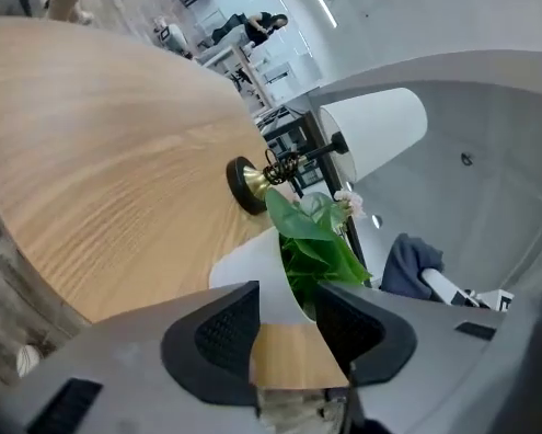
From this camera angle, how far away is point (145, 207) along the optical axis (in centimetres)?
13.7

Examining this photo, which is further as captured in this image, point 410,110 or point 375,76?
point 375,76

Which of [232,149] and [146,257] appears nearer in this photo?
[146,257]

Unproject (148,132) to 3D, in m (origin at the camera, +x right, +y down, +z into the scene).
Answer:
(-0.147, -0.096, 0.158)

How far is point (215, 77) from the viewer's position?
0.416 metres

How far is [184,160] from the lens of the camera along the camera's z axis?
0.681ft

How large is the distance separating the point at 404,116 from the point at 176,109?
1.231 ft

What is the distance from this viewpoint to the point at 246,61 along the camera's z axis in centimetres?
150.2

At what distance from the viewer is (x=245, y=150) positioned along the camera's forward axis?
0.454 metres

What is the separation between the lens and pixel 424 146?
246.9 centimetres

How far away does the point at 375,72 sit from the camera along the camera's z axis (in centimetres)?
134.3

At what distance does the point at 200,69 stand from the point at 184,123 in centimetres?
27.6

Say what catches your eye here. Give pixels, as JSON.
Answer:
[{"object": "table edge shows", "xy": [293, 360]}]

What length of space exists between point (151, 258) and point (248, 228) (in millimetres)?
188

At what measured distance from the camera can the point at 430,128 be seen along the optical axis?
2065 mm

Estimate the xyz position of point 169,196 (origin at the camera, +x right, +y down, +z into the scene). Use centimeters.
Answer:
(-11.2, -2.0, 16.8)

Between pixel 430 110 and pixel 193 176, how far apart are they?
3.870 meters

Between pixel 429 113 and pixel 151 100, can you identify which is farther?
pixel 429 113
